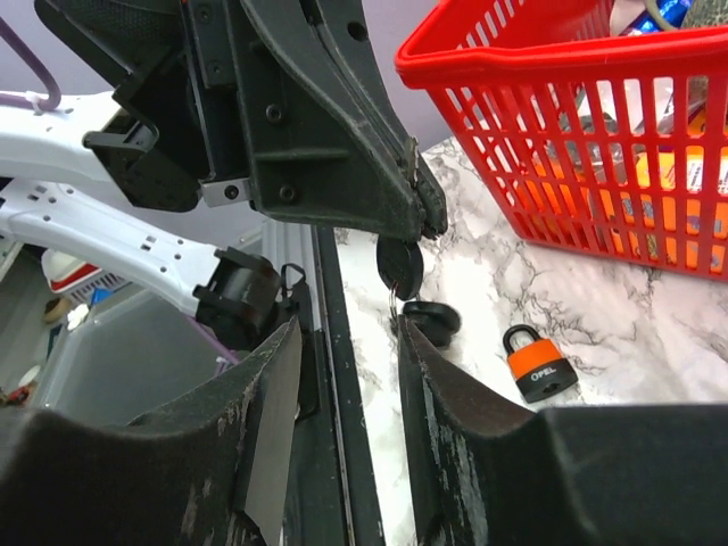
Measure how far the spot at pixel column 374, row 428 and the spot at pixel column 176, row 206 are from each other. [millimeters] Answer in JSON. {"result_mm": 270}
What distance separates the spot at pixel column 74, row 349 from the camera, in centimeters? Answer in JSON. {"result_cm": 81.4}
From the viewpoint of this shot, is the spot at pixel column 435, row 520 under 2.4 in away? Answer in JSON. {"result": false}
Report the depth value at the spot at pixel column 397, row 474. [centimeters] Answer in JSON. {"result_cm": 39.0}
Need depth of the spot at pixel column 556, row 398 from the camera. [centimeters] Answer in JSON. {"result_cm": 36.6}
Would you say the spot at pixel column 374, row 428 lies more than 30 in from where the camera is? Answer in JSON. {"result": false}
